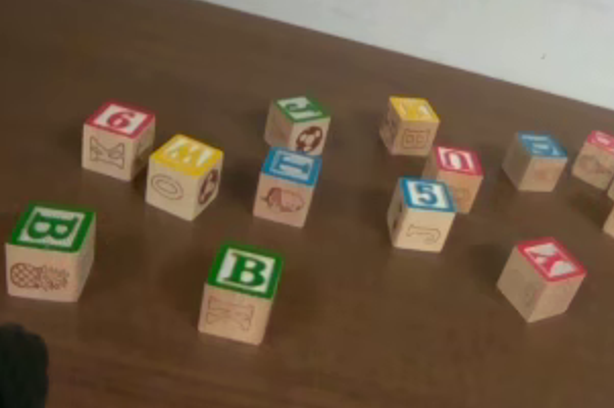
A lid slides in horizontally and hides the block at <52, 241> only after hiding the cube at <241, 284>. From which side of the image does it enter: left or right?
Right.
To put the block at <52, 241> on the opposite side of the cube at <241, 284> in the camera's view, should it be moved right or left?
Right.
